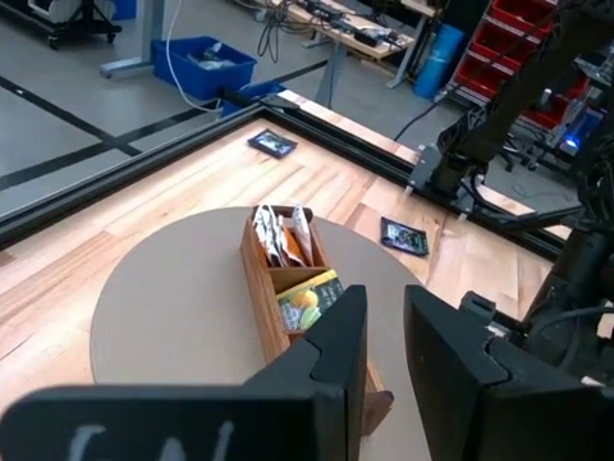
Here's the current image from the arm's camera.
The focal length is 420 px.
Tell me how far into the scene the spot at (x=509, y=31) sits, measured from the camera. (Unit: meters)
Answer:
3.544
How far is the spot at (x=375, y=78) from me, looking through this camera (meters)?
Answer:
4.116
How far is the spot at (x=571, y=409) located from the spot at (x=375, y=78) (meters)?
Answer:
4.412
0.7 m — is the spot at (x=285, y=293) closer than that to the camera? True or false?
Answer:
true
Need to know how much deeper the spot at (x=470, y=228) is than the spot at (x=571, y=409). (Unit: meters)
Answer:
0.659
Which one is deeper in the image, the spot at (x=531, y=372) or the spot at (x=150, y=190)?
Answer:
spot at (x=150, y=190)
distance from the spot at (x=509, y=31) to the spot at (x=150, y=190) (meters)?
Answer:
4.015
